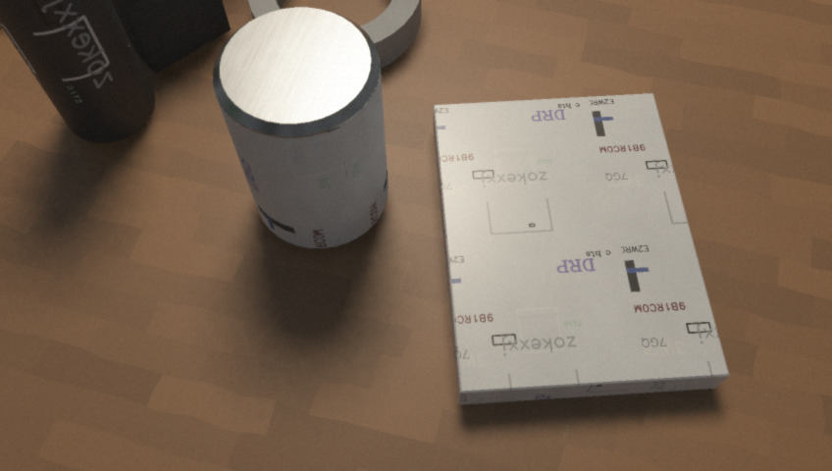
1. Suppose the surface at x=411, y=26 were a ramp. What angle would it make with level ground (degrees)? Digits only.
90
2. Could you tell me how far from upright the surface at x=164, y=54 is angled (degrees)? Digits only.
0
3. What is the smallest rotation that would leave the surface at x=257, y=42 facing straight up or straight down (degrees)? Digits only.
0
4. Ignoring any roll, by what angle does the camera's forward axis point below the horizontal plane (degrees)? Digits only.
61
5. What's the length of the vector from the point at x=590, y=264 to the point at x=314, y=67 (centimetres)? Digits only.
16.8
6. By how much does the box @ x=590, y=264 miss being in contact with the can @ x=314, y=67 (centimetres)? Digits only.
2.8
